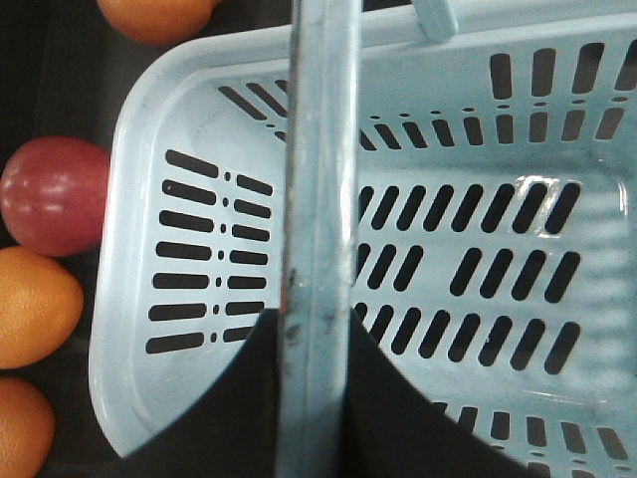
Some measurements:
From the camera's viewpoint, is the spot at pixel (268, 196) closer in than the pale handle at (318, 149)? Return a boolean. false
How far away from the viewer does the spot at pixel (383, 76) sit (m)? About 0.221 m.
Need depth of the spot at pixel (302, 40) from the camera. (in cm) 8.7 cm from the camera.
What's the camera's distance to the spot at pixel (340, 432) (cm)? Roughly 6.8 cm from the viewpoint.
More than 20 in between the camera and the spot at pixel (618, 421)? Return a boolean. false
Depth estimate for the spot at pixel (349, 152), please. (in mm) Roughly 85 mm.
